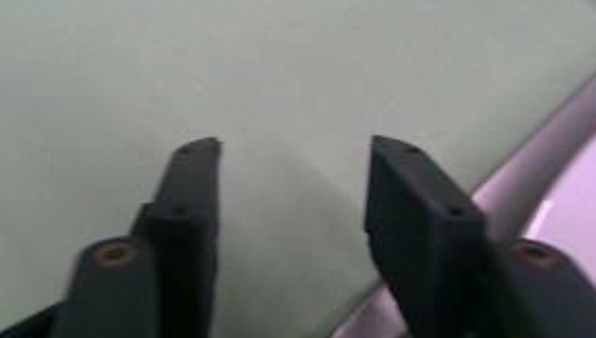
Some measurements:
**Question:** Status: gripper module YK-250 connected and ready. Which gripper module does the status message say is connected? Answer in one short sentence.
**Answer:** The connected gripper module is YK-250.

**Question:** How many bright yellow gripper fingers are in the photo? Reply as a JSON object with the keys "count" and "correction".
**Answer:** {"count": 2, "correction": "The gripper fingers are black or dark grey, not bright yellow."}

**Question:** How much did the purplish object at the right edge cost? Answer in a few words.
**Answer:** Can't tell from the photo.

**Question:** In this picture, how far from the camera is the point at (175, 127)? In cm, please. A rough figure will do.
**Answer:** roughly 15 centimeters

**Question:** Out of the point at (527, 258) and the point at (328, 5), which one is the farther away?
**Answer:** the point at (328, 5)

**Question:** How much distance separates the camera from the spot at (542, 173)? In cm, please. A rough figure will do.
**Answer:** roughly 14 centimeters

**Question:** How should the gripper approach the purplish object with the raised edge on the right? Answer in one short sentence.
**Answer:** Move in slowly and close gently on its edge to avoid scraping or tipping it.

